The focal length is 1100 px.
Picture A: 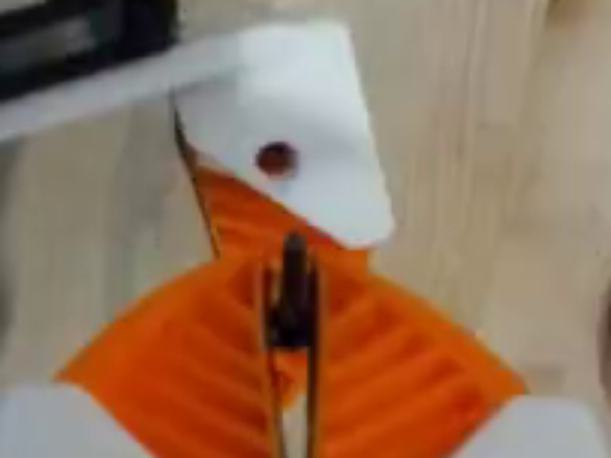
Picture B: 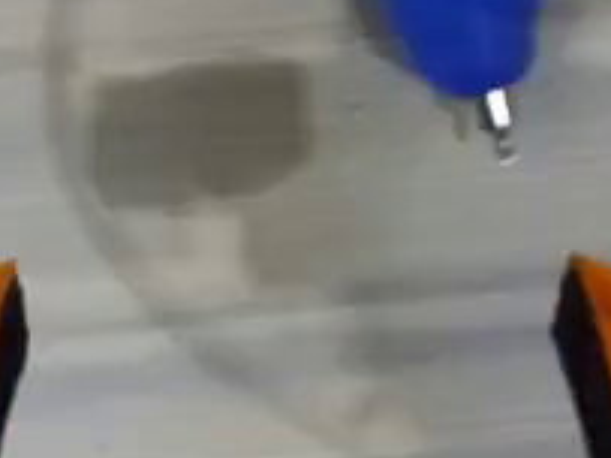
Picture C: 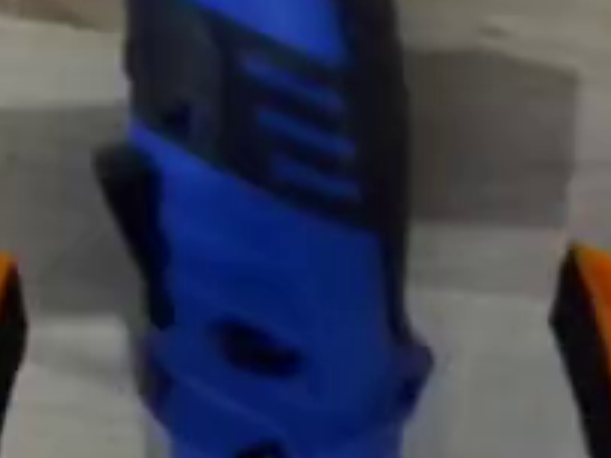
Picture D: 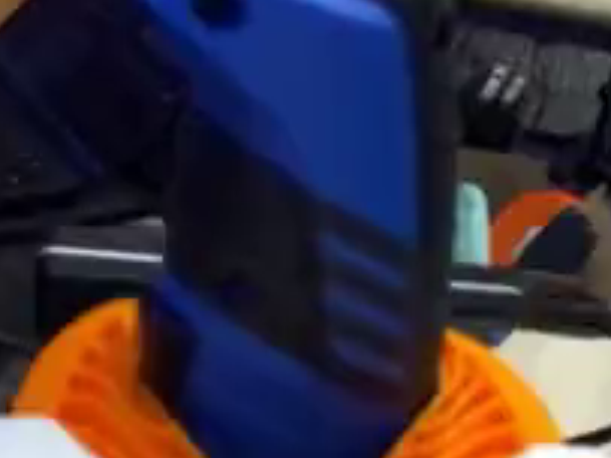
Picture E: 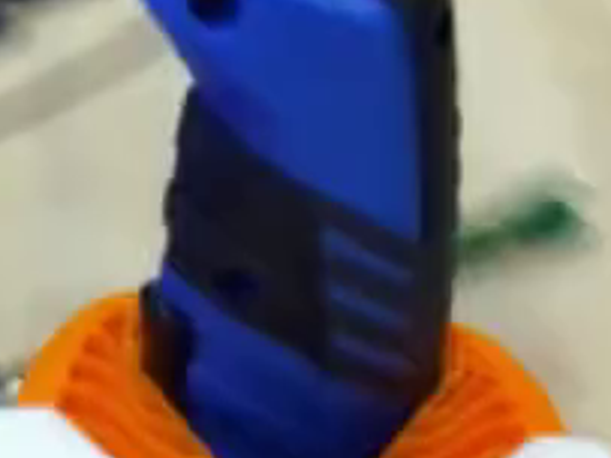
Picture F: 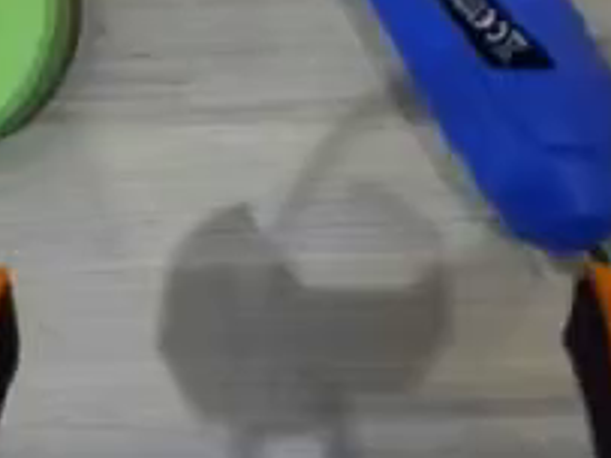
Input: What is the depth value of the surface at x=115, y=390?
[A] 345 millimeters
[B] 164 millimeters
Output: A
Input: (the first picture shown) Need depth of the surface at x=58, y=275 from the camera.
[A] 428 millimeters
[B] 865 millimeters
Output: A
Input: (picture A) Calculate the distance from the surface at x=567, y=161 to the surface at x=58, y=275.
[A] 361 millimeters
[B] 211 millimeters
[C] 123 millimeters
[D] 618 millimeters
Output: B
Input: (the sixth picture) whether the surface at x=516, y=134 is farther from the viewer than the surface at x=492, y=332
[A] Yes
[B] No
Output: B
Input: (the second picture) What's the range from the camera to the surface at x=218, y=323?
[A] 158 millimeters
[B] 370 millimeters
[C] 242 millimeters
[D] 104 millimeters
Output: B
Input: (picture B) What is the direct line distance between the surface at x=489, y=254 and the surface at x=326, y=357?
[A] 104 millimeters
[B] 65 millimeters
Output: B
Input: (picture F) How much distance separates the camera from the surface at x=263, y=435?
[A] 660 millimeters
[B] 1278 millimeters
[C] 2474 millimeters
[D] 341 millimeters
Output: D
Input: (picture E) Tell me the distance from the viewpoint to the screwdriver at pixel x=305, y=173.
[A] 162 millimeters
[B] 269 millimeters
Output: A
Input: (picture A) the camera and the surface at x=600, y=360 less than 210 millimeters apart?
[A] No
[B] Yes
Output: A
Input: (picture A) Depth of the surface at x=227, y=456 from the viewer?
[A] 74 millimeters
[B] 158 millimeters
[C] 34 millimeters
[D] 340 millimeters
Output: B
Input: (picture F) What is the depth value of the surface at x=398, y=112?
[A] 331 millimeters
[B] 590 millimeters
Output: A
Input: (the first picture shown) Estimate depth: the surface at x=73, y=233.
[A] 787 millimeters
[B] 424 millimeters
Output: B
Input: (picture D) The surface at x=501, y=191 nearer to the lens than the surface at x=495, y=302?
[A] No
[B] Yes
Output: A
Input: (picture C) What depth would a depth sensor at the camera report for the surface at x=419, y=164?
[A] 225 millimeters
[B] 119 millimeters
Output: A
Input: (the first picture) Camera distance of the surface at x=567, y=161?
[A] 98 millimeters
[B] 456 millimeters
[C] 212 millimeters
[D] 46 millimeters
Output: B
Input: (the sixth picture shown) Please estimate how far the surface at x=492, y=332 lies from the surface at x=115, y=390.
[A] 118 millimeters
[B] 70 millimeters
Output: A
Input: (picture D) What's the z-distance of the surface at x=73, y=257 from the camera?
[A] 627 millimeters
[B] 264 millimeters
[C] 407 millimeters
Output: B
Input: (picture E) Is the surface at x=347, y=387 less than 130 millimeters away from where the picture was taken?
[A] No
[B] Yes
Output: A
